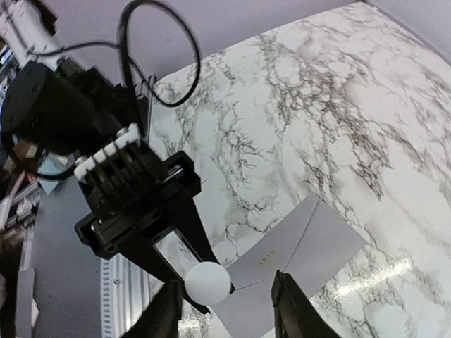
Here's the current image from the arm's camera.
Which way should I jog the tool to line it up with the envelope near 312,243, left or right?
right
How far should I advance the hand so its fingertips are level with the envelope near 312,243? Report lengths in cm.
about 16.4 cm
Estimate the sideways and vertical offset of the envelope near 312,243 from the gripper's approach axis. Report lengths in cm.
right by 12.4 cm and down by 13.6 cm
